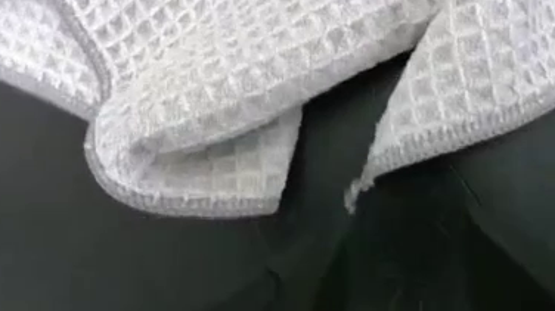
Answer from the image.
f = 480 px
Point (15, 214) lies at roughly 18.4 cm from the camera.
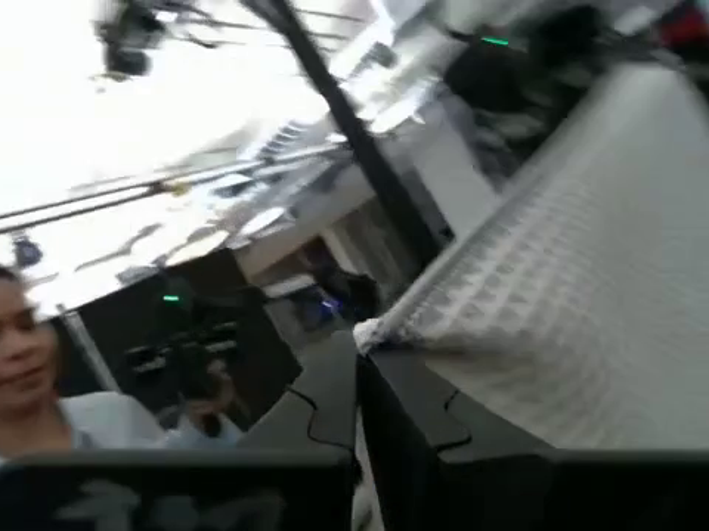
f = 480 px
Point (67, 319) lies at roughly 198.8 cm from the camera.
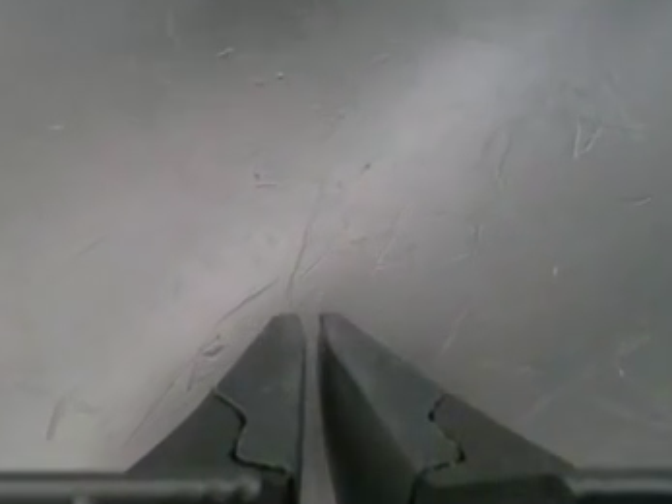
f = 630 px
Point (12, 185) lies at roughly 20.5 cm from the camera.
